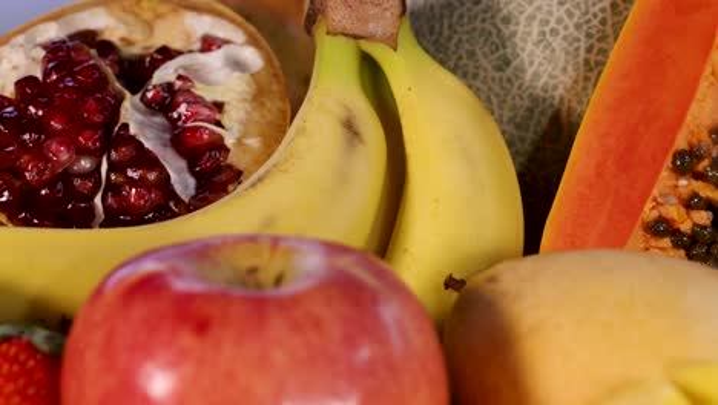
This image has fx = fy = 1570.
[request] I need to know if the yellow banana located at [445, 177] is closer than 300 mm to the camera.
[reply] no
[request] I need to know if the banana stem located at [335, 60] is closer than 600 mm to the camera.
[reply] yes
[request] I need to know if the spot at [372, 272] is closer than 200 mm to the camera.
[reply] no
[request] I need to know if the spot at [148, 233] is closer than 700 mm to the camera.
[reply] yes
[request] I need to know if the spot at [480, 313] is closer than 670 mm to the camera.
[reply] yes
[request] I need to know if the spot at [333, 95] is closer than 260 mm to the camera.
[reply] no
